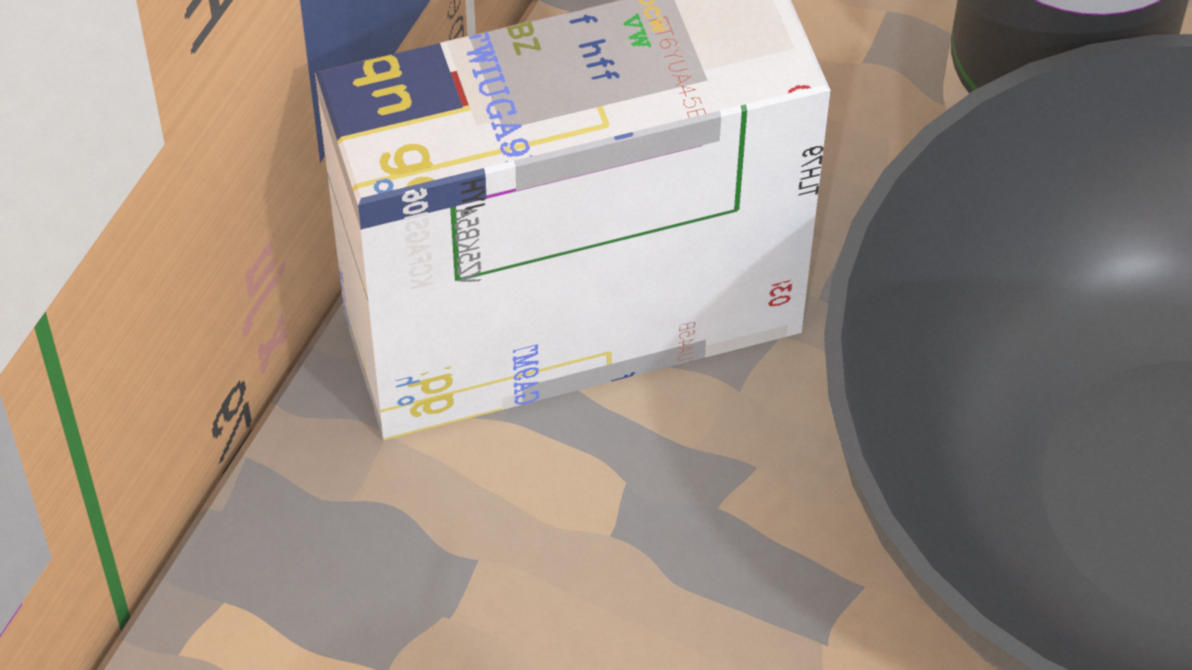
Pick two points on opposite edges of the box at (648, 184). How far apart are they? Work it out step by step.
Real span ≈ 9.2 cm
Edge pixels: (338, 258), (823, 144)
Apparent span = √((823 − 338)² + (258 − 144)²) = 498 px
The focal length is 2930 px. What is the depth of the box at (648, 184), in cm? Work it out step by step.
Distance = focal length × real span ÷ apparent span = 2930 × 9.2 ÷ 498 = 54.1 cm
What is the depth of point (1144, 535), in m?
0.547
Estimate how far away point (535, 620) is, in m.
0.541
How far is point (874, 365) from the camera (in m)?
0.538
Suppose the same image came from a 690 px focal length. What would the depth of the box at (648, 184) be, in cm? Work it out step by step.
Distance = focal length × real span ÷ apparent span = 690 × 9.2 ÷ 498 = 12.7 cm
